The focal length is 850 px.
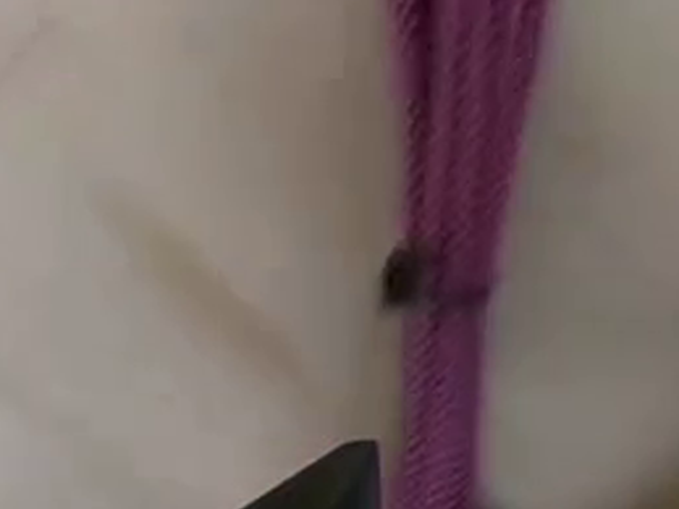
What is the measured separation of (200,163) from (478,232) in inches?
1.78

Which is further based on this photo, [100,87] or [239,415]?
[239,415]

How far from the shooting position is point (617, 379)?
5.77 inches

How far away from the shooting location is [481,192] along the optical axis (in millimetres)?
132

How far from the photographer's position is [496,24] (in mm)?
123

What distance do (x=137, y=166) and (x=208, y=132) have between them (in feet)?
0.043

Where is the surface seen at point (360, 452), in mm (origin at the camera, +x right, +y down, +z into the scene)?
(3, 23, 99)

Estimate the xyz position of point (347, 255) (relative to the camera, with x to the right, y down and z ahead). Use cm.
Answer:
(0.2, 0.0, 14.4)

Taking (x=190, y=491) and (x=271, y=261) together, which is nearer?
(x=271, y=261)

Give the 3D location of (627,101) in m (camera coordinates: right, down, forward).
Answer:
(0.044, -0.023, 0.127)

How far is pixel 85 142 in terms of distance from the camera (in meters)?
0.143

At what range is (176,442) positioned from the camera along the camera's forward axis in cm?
16.5

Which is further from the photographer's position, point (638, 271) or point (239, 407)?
point (239, 407)

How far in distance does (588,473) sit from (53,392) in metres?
0.101

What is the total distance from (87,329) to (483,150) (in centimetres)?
7.7

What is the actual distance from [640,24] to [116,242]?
0.297 feet

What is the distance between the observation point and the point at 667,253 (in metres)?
0.136

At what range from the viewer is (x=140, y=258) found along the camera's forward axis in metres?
0.150

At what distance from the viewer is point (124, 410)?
6.44 inches

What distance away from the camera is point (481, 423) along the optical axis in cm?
15.4
